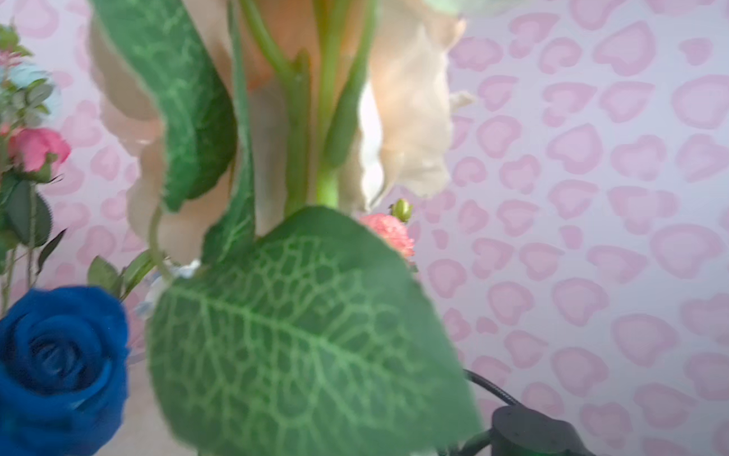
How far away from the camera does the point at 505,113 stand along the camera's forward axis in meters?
0.732

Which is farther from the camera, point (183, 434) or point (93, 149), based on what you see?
point (93, 149)

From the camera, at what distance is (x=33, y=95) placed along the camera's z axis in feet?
1.198

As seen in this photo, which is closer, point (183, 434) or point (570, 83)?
point (183, 434)

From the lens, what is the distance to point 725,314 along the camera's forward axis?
63.9 centimetres

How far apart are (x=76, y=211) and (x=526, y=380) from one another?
821 mm

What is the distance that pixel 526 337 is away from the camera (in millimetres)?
744

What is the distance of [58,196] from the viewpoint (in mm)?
520

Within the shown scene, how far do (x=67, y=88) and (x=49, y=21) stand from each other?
0.090 m

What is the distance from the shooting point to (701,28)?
0.625 meters

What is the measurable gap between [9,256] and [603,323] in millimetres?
837

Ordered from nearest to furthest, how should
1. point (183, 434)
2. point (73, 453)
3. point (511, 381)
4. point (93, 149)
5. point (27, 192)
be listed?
point (183, 434) → point (73, 453) → point (27, 192) → point (93, 149) → point (511, 381)

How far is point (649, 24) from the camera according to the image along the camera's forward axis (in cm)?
64.7

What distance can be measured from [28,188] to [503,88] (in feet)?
2.458

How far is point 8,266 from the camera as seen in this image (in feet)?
1.157

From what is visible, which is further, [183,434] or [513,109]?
[513,109]

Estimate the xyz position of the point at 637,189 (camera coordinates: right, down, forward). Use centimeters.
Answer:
(39.7, -5.9, 66.7)

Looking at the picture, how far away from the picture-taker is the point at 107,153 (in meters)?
0.568

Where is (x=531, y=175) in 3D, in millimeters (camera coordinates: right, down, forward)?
(278, -88, 723)

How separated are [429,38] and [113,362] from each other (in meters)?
0.186

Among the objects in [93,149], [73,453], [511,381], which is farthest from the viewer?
[511,381]

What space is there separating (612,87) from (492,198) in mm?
233

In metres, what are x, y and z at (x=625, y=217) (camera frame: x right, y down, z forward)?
(0.384, -0.020, 0.676)
